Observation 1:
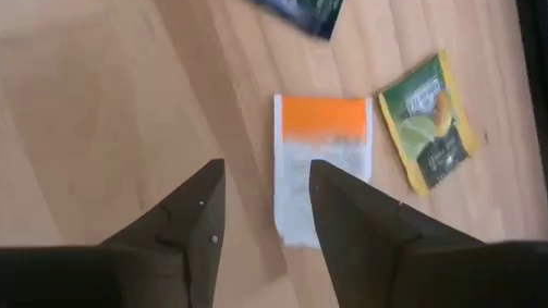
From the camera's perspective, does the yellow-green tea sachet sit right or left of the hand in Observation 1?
Right
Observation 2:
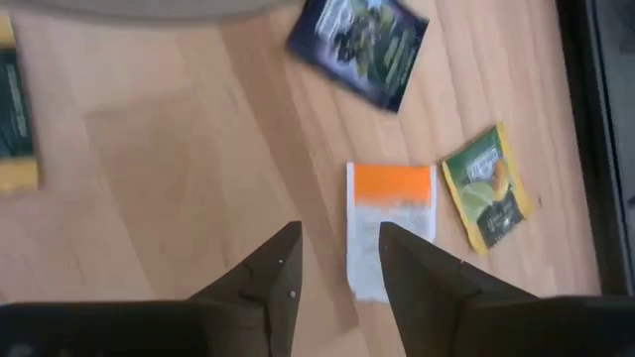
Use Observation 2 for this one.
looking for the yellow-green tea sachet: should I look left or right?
Right
